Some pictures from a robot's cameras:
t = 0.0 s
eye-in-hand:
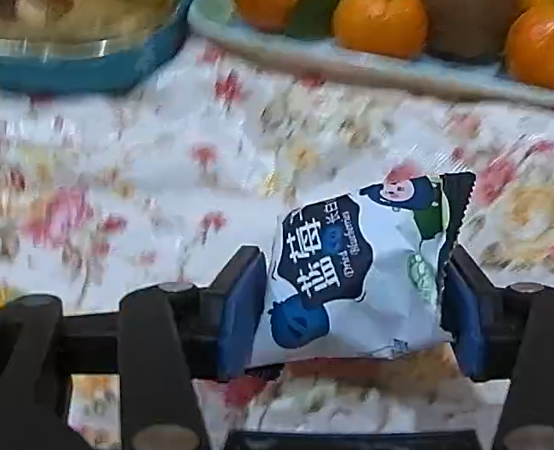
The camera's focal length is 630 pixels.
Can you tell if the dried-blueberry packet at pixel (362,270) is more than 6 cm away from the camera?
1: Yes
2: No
1
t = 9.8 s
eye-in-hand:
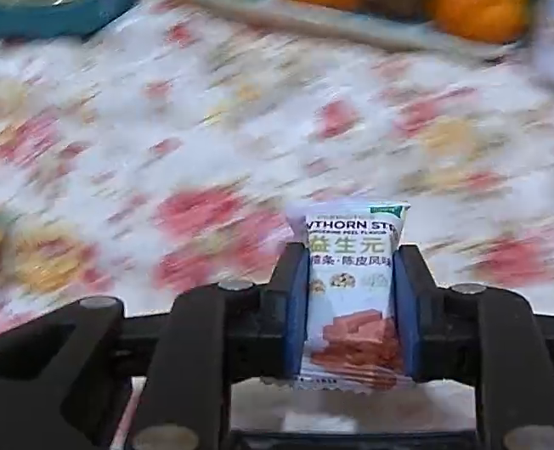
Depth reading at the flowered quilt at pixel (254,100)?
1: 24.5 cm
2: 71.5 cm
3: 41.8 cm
1
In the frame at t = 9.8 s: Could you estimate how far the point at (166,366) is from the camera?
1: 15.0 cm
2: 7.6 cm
2
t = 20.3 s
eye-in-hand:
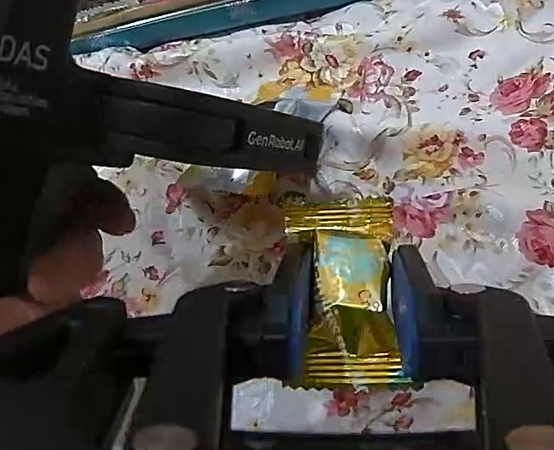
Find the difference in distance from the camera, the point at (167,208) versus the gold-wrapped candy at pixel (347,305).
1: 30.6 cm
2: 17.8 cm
2
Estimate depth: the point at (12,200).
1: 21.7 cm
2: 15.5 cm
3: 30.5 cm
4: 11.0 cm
2
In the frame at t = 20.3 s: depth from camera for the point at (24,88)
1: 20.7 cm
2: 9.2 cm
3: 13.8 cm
3
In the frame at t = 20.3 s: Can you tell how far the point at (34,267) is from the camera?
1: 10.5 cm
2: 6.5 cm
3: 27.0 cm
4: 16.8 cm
4
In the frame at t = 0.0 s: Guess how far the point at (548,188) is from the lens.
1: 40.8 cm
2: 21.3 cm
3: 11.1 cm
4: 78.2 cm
2
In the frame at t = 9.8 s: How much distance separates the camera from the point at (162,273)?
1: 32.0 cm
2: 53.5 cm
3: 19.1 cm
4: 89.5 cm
3
